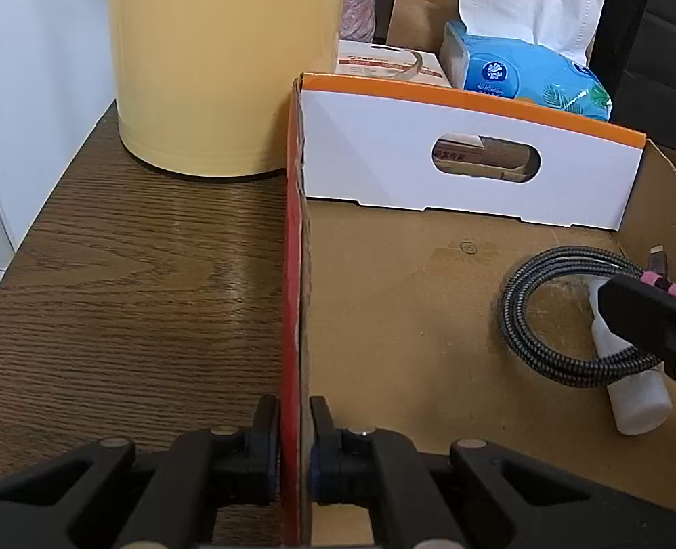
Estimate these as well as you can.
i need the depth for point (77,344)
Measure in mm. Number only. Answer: 199
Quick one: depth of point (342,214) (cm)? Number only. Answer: 27.4
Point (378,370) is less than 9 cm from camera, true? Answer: No
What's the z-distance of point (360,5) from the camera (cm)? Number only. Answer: 39.6
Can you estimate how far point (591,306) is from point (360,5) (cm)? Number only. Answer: 31.1
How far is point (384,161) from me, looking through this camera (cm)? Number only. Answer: 26.6
